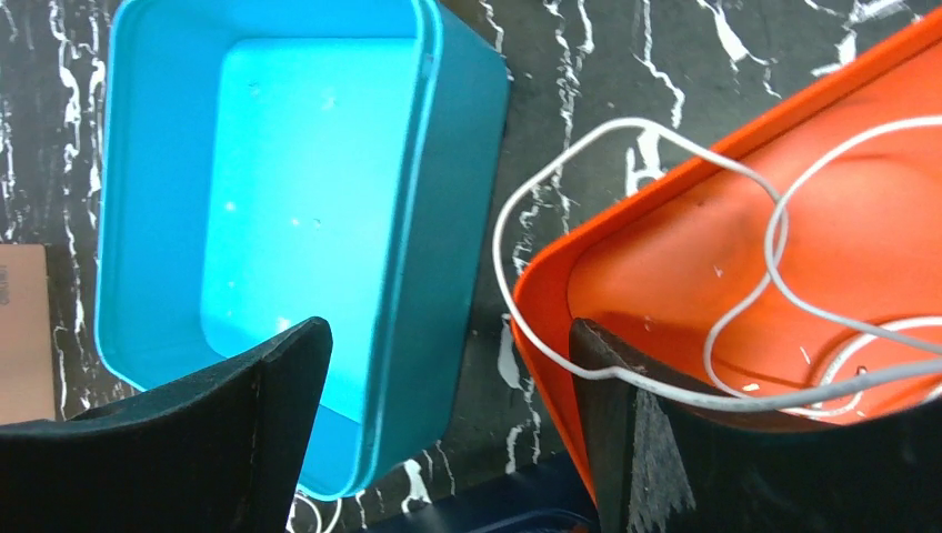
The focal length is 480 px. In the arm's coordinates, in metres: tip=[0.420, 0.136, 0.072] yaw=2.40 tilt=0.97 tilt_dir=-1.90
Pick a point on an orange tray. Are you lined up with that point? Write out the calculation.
Orange tray: pixel (652, 269)
Where the gripper would land if lowered vertically: (518, 312)
Error right in the image ≈ 0.053 m
Error up in the image ≈ 0.017 m
Image right, in the arm's axes = (cos(yaw), sin(yaw)) = (cos(2.40), sin(2.40)) = (-0.737, 0.675)
Image up, in the arm's axes = (-sin(yaw), cos(yaw)) = (-0.675, -0.737)
Move = error right · image right + error up · image up = 0.053 · (-0.737, 0.675) + 0.017 · (-0.675, -0.737) = (-0.051, 0.023) m
New position = tip + move = (0.420, 0.136) + (-0.051, 0.023) = (0.369, 0.159) m
Distance to move = √((-0.051)² + 0.023²) = 0.056 m
Lined up (within 0.02 m)? 0.056 ≥ 0.02, so no
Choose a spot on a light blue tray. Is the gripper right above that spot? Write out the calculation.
Light blue tray: pixel (306, 124)
Where the gripper would land if lowered vertically: (518, 312)
Error right in the image ≈ -0.115 m
Error up in the image ≈ 0.091 m
Image right, in the arm's axes = (cos(yaw), sin(yaw)) = (cos(2.40), sin(2.40)) = (-0.737, 0.675)
Image up, in the arm's axes = (-sin(yaw), cos(yaw)) = (-0.675, -0.737)
Move = error right · image right + error up · image up = -0.115 · (-0.737, 0.675) + 0.091 · (-0.675, -0.737) = (0.023, -0.145) m
New position = tip + move = (0.420, 0.136) + (0.023, -0.145) = (0.443, -0.009) m
Distance to move = √(0.023² + (-0.145)²) = 0.147 m
Lined up (within 0.02 m)? 0.147 ≥ 0.02, so no
